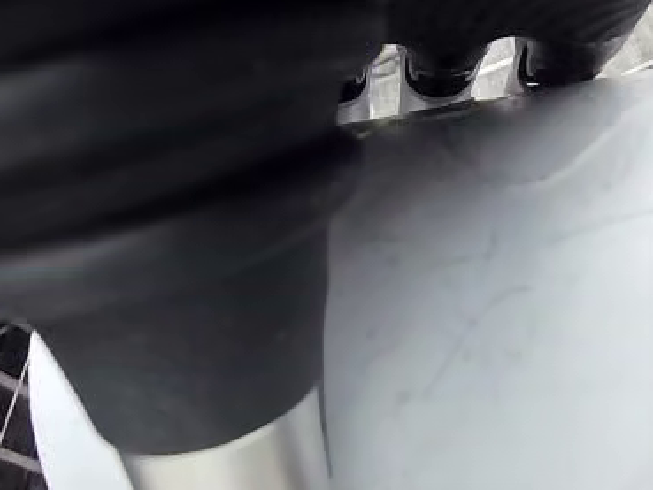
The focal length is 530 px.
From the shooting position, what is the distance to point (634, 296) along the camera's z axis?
0.08m

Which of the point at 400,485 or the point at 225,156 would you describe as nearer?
the point at 225,156

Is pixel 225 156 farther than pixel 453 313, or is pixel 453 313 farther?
pixel 453 313

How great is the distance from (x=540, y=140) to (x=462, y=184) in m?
0.01

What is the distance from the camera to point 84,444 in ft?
0.28

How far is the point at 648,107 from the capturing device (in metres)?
0.09

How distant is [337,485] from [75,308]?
1.94 inches

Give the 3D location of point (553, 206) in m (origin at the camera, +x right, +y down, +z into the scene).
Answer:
(0.036, -0.006, 0.088)

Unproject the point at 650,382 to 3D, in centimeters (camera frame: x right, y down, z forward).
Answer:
(4.6, 2.0, 7.7)

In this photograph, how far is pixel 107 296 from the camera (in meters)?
0.05

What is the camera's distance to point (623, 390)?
77 millimetres

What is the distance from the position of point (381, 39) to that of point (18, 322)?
0.172 ft

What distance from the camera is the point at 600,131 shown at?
0.09 m

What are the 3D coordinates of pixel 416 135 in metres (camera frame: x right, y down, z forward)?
(0.016, -0.020, 0.101)

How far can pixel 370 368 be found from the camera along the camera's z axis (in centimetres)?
8.5

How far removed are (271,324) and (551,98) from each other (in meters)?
0.07

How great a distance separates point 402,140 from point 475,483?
0.195ft

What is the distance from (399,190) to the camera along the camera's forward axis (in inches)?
3.76

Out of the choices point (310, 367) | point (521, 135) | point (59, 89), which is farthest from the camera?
point (521, 135)

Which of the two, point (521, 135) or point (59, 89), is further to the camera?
point (521, 135)

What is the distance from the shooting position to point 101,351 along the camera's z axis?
2.28 inches

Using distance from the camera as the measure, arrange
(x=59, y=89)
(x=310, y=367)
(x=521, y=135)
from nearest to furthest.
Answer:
(x=59, y=89) < (x=310, y=367) < (x=521, y=135)

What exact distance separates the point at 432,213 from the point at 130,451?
6.1 centimetres
